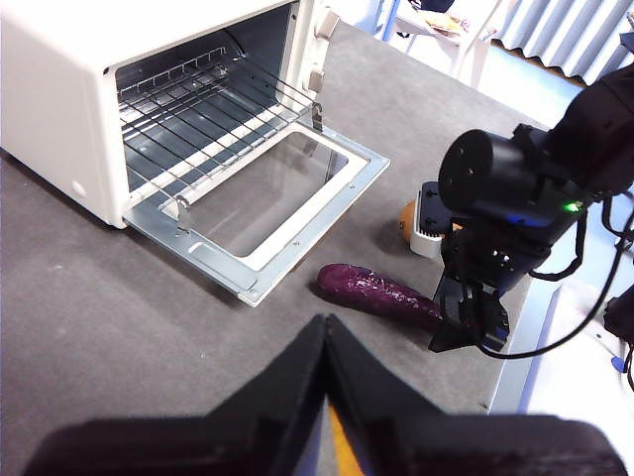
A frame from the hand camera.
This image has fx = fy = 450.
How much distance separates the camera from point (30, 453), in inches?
12.9 in
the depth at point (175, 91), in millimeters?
604 mm
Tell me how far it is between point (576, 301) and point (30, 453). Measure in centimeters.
58.4 cm
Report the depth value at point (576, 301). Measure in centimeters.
56.3 cm
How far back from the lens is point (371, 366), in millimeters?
96 mm
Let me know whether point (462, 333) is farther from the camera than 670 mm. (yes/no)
no
